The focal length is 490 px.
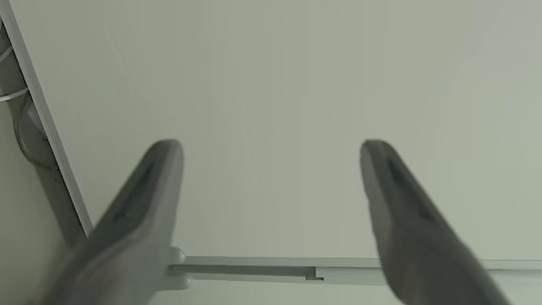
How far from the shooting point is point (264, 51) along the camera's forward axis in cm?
67.7

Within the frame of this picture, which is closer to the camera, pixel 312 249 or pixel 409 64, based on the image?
pixel 409 64

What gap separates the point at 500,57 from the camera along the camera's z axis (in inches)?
25.60

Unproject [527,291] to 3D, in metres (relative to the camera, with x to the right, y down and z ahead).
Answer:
(0.477, 0.258, 0.899)

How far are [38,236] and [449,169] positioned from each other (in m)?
0.722

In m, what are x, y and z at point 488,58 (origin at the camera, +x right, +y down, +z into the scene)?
(0.300, -0.129, 0.652)

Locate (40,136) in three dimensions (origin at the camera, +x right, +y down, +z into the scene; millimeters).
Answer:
(-410, -29, 880)

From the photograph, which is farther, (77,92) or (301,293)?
(301,293)

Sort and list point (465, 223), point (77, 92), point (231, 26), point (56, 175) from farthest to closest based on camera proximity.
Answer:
point (56, 175)
point (465, 223)
point (77, 92)
point (231, 26)

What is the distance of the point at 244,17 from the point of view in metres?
0.649

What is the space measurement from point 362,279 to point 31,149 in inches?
25.50

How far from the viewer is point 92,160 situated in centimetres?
83.1

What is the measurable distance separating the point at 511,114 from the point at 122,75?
57.7 cm

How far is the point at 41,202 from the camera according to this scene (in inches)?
35.34

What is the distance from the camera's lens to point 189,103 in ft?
2.431

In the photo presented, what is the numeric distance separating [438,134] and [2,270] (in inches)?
28.18

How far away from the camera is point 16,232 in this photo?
2.724 feet

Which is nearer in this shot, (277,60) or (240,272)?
(277,60)

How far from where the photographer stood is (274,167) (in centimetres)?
80.2

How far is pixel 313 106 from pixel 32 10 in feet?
1.374

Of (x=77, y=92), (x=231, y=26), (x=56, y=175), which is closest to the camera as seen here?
(x=231, y=26)

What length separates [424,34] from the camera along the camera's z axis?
64.0cm

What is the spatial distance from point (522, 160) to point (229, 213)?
493 mm
